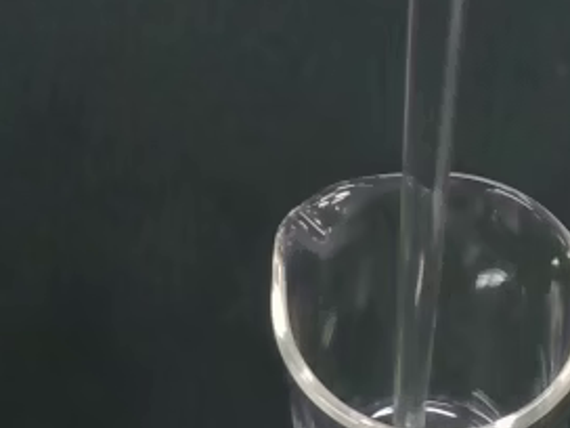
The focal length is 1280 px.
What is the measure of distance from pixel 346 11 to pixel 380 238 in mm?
179

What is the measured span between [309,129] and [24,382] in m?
0.126

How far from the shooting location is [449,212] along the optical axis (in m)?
0.292

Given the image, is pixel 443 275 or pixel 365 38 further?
pixel 365 38

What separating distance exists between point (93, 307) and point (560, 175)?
0.153m

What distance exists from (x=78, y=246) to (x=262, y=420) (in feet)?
0.282

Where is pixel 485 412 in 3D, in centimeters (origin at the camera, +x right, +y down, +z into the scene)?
(5.4, 5.4, 34.5)

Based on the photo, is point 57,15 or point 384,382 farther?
point 57,15

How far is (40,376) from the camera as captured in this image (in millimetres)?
373

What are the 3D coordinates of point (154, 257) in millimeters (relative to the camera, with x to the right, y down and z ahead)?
(-41, 13, 397)

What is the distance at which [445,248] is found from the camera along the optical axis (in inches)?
11.84

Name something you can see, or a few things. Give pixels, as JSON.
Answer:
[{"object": "glass rod", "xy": [436, 114]}, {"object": "clear glass beaker", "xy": [434, 387]}]

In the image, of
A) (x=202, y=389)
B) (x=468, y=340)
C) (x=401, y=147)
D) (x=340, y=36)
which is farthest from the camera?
(x=340, y=36)

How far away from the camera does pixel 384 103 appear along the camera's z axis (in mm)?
431

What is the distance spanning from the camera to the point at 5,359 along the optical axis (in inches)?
14.86

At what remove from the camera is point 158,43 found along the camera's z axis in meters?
0.453

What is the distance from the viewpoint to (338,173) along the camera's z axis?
1.359 ft

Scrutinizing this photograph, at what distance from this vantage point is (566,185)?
40.7cm
